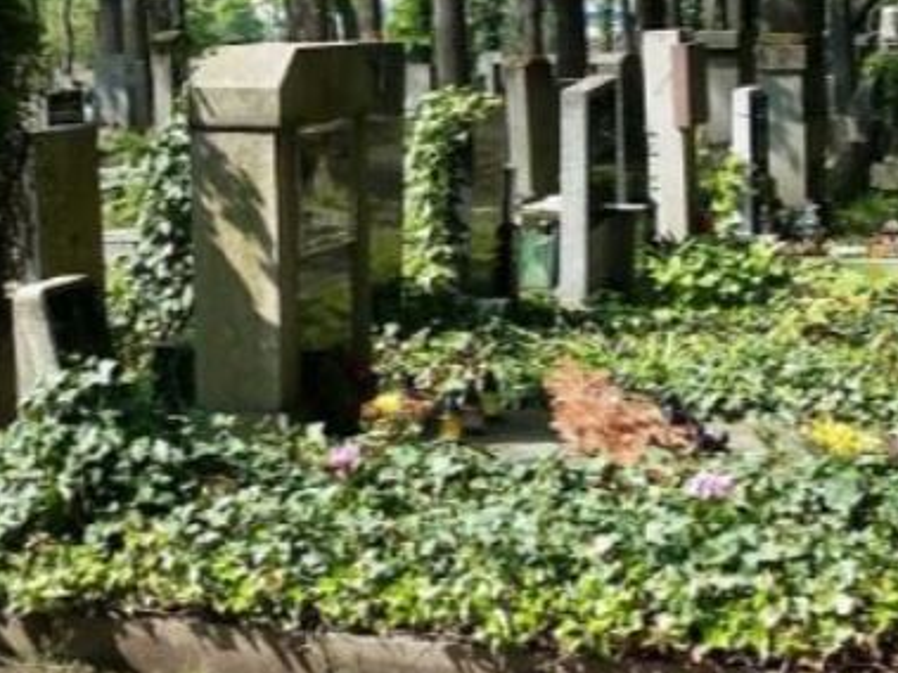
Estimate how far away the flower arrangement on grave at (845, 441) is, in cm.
895.7
